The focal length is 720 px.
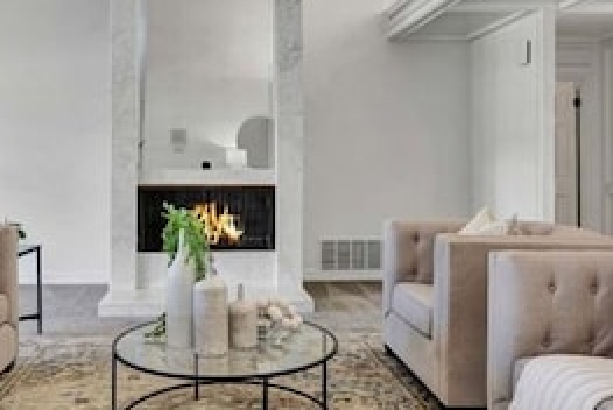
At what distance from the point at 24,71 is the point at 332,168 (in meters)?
2.82

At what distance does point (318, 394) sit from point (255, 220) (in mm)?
2223

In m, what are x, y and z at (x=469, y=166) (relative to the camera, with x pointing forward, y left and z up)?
(6.70, -1.45, 0.38)

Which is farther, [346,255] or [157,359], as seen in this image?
[346,255]

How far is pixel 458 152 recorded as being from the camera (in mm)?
6700

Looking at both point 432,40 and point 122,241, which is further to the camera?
point 432,40

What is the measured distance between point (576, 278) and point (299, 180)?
9.41 ft

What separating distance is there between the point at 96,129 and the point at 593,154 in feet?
14.9

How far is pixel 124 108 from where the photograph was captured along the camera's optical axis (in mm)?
5144

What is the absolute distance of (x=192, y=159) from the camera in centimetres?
548

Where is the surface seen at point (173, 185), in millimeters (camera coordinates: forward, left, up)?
(5338, 1002, 160)

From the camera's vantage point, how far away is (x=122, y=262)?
5.20m

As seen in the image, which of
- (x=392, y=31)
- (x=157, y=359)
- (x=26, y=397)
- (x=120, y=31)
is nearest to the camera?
(x=157, y=359)

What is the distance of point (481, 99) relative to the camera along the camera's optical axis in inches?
251

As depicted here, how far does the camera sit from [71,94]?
19.5 feet

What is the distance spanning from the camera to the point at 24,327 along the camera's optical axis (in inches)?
183

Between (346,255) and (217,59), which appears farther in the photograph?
(346,255)

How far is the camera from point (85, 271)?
240 inches

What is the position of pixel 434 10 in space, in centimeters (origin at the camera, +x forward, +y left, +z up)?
(519, -92, 142)

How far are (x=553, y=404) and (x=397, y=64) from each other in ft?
15.2

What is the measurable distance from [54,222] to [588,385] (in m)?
4.80

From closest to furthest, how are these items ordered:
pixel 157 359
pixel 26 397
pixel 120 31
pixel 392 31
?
pixel 157 359 < pixel 26 397 < pixel 120 31 < pixel 392 31

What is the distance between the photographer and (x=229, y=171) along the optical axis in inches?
214
